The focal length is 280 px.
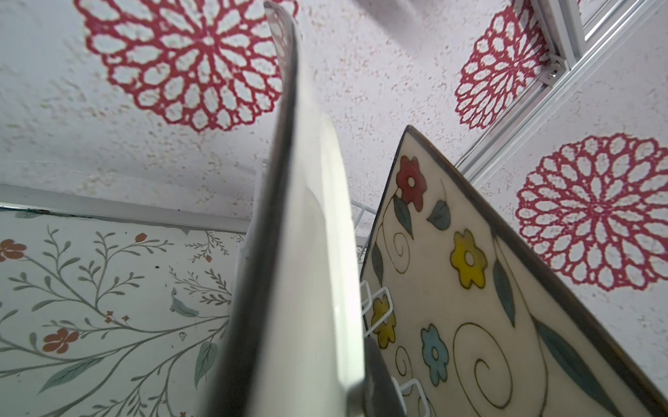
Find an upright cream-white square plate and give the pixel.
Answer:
(292,235)

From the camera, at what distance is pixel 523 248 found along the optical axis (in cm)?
12.3

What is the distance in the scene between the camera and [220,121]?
296 mm

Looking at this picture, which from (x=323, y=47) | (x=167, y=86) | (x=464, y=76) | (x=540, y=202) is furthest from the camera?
(x=540, y=202)

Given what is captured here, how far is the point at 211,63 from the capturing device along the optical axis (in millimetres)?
255

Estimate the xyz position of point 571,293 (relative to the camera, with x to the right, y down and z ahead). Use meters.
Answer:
(0.091, 0.030, 0.104)

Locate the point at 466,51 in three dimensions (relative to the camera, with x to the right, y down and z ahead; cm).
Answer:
(17.6, -19.5, 35.2)

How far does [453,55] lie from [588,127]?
0.826 feet

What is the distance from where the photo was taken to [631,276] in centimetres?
35.7

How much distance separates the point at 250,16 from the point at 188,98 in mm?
93

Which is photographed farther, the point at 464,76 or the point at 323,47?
the point at 464,76

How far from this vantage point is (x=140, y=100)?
0.832 ft

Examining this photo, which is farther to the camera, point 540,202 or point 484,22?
point 540,202

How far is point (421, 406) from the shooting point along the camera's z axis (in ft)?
0.709

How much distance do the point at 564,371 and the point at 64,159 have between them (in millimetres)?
388

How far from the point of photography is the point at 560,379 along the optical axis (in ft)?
0.365

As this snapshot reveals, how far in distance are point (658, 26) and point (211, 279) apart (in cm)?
65.4

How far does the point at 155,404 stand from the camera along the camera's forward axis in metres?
0.194
